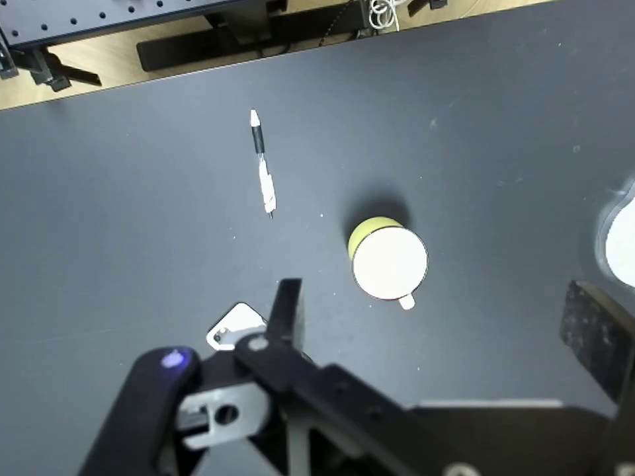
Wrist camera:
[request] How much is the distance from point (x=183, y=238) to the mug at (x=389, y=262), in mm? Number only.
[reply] 275
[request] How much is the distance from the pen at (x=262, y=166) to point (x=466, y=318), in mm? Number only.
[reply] 373
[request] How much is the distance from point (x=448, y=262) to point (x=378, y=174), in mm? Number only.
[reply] 166
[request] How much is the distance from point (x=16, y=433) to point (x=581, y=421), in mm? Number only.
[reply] 820
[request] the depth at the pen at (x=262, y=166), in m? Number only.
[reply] 0.636
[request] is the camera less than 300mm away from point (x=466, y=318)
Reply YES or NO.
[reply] NO
